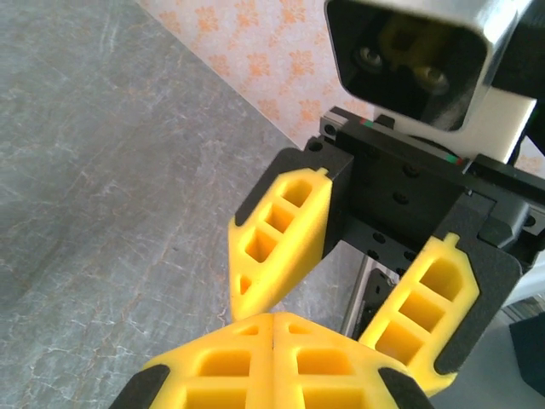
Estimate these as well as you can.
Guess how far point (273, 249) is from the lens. 12.1 centimetres or so.
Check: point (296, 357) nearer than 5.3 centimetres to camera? no
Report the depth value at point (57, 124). It's about 39.0 centimetres away.
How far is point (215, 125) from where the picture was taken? The camera is 55.0 centimetres from point (215, 125).
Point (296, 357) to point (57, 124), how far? 42.9 centimetres or so.
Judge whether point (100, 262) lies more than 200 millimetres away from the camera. yes
